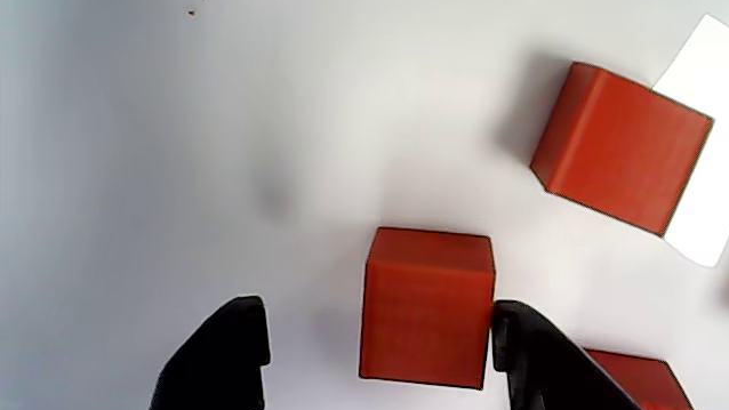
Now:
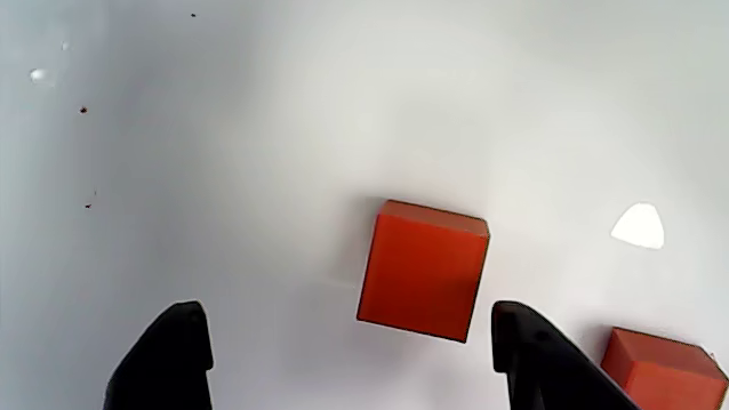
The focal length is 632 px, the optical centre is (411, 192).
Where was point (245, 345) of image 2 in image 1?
[372, 215]
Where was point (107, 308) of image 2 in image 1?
[179, 159]
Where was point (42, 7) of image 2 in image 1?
out of view
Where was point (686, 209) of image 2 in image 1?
out of view
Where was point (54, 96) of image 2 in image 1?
out of view
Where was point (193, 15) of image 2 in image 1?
out of view
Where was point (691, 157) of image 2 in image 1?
out of view
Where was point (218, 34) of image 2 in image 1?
out of view
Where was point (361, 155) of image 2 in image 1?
out of view
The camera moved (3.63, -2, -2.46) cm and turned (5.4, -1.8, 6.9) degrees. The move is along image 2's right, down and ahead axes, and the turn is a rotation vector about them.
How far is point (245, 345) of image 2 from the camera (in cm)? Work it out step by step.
In image 1: (372, 215)
Lens distortion: too large to triangulate
Depth by eye ≈ 13.8 cm
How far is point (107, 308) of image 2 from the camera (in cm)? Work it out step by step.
In image 1: (179, 159)
Lens distortion: too large to triangulate
Depth by eye ≈ 14.0 cm
